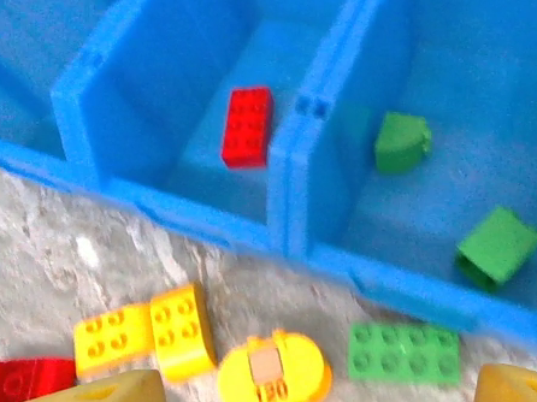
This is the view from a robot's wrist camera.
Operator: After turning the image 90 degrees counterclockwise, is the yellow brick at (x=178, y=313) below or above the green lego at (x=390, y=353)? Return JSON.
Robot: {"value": "below"}
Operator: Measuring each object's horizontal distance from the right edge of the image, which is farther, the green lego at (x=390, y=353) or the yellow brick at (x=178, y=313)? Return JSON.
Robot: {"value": "the yellow brick"}
